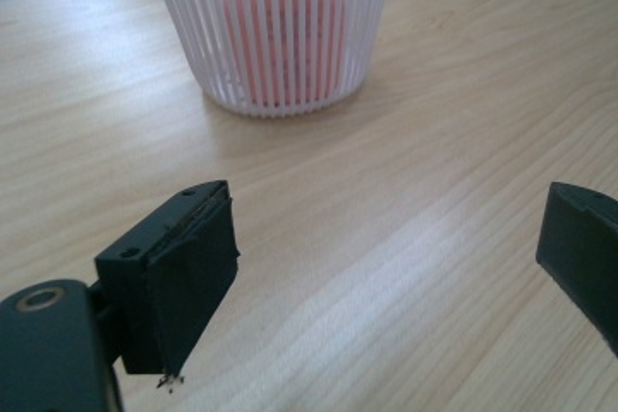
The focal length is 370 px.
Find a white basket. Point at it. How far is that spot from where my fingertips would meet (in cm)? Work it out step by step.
Where the fingertips would meet: at (397, 212), depth ≈ 11.2 cm
White basket: at (278, 52), depth ≈ 21.1 cm
Ahead = object depth - fingertip depth = 21.1 - 11.2 = 9.9 cm
Right of the fingertips ≈ -5.8 cm
Down from the fingertips ≈ -8.9 cm
Total distance = √(ahead² + right² + down²) = √(9.9² + (-5.8)² + (-8.9)²) = 14.5 cm
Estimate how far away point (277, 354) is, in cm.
16.4
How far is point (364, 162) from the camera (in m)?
0.238
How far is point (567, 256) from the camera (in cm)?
8.8
